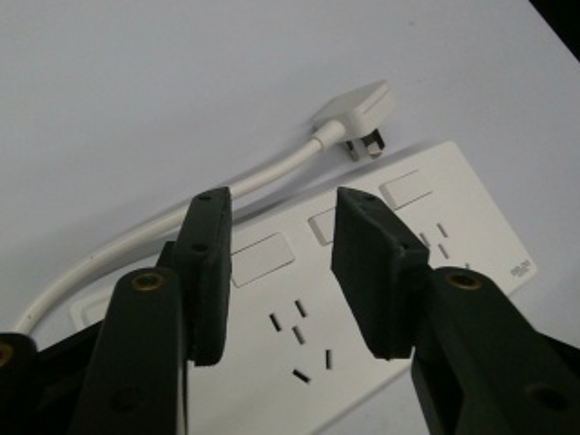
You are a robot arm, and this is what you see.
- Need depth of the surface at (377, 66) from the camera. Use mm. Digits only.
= 266
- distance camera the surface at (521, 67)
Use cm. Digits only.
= 31.7
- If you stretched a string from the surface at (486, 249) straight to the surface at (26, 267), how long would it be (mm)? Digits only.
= 221
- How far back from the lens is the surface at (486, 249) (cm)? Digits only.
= 21.3
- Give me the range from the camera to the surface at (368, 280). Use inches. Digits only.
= 3.6
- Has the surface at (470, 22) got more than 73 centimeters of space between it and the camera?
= No.
